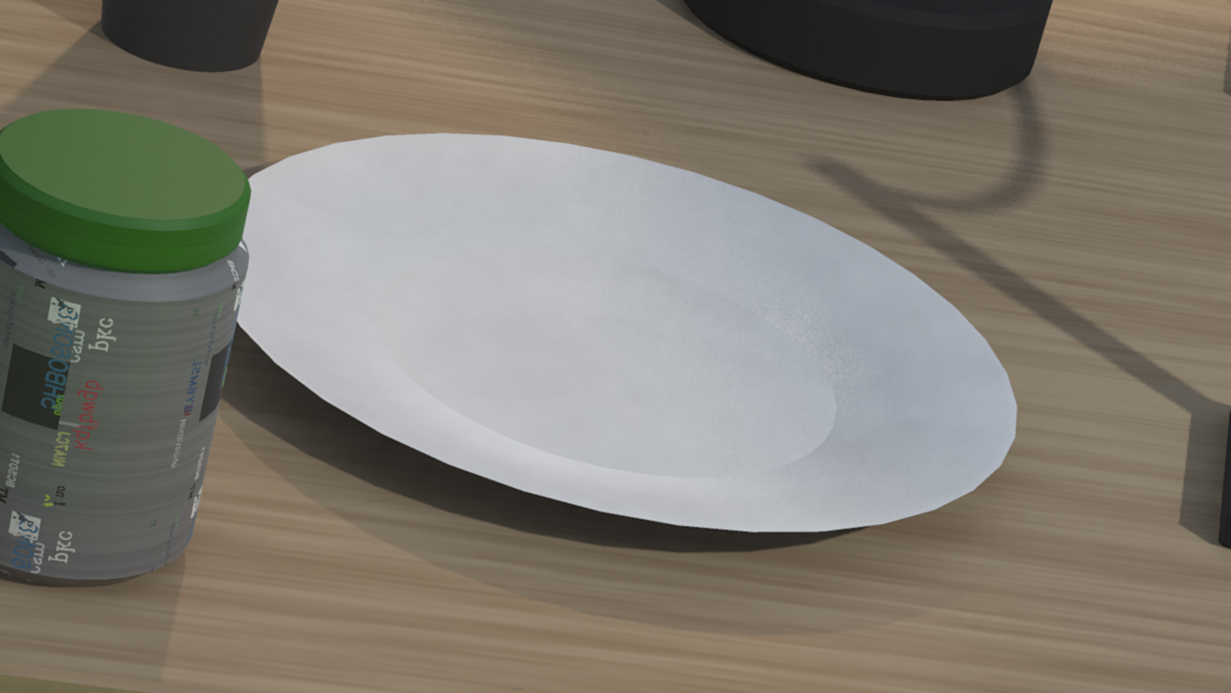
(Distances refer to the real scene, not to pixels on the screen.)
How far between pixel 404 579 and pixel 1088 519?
0.233 m

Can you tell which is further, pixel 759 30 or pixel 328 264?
pixel 759 30

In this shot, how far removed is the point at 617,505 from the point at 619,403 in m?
0.088

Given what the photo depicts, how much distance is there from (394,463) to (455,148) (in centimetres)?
19.0

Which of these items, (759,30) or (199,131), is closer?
(199,131)

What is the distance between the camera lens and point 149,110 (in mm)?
1239

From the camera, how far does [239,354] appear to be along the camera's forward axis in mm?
1100

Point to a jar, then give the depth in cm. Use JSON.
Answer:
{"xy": [111, 339], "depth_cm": 92.7}

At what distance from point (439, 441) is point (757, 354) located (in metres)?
0.155

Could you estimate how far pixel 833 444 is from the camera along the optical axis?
112.5 centimetres

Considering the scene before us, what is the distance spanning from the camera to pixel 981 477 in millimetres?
1098

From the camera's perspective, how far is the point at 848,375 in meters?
1.167

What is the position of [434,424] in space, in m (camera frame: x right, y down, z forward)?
(-0.051, 0.022, 1.065)

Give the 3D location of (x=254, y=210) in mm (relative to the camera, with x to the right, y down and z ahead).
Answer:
(-109, -41, 1150)

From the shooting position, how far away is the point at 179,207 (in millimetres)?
930

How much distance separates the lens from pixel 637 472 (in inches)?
42.63

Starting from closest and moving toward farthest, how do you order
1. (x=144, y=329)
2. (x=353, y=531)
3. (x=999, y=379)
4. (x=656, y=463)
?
(x=144, y=329), (x=353, y=531), (x=656, y=463), (x=999, y=379)

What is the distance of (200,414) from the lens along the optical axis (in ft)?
3.141
